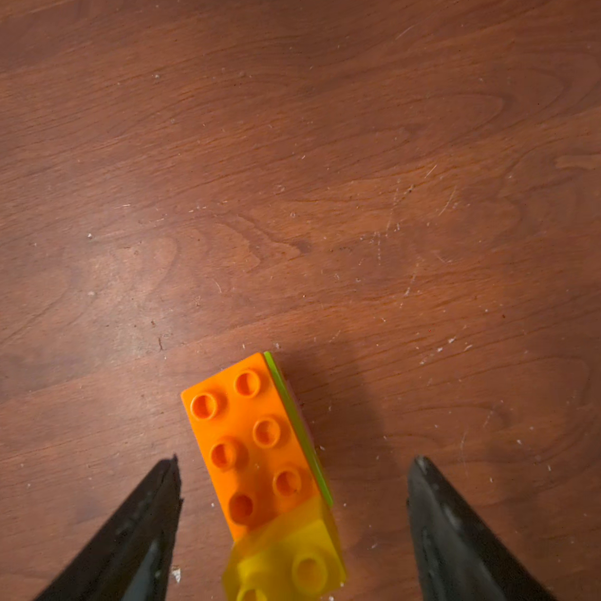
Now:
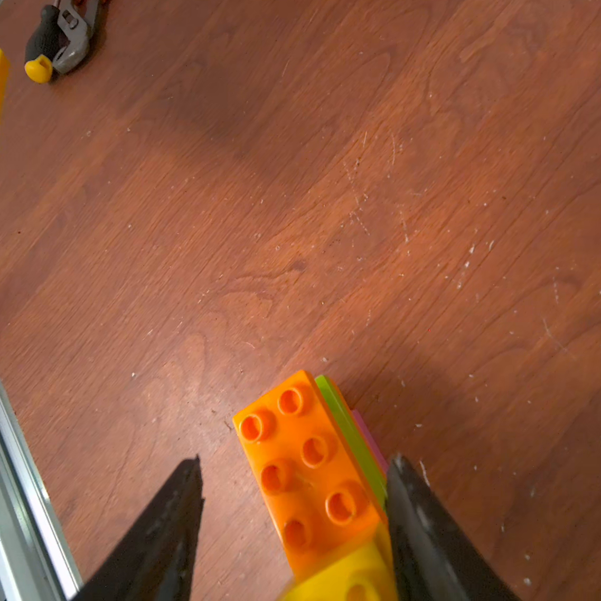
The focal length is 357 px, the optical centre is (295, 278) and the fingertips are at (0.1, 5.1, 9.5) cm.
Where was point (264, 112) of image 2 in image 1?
[357, 64]
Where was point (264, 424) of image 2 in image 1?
[217, 405]
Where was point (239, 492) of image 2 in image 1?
[141, 406]
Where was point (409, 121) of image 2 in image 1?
[477, 186]
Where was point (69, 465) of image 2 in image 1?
out of view
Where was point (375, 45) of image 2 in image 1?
[498, 82]
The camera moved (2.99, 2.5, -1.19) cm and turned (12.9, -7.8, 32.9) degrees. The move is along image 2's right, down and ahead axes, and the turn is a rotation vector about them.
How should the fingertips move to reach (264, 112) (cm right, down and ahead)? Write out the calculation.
Same point in image 1: (357, 64)
Lens distortion: small, but non-square pixels can throw off triangulation
Depth by eye: about 24.8 cm
Right of the camera: about -2.1 cm
Down from the camera: about -10.7 cm
Offset = (right, down, depth) - fingertips = (-2.1, -10.7, 24.8) - (0.1, 5.1, 9.5) = (-2.2, -15.8, 15.3) cm
Is that point where the fingertips would close? no
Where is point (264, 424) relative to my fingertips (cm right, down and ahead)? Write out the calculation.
Same point in image 1: (217, 405)
Lens distortion: small
With the camera's turn undone = (217, 405) rotated by (-12.9, 7.8, -32.9) degrees = (373, 511)
Disparity in x = 373 - 264 = 109 px
Pixels from centre = 373 - 295 = 78 px
Depth = (focal length * move right - pixels from centre * move ahead) / disparity = (357 * 2.99 - 78 * (-1.19)) / 109 = (1067.43 - (-92.82)) / 109 = 1160.25 / 109 = 10.6 cm
Right of the camera: about -0.9 cm
Down from the camera: about 4.1 cm
Offset = (right, down, depth) - fingertips = (-0.9, 4.1, 10.6) - (0.1, 5.1, 9.5) = (-1.0, -1.0, 1.1) cm
Is that point where the fingertips would close? maybe
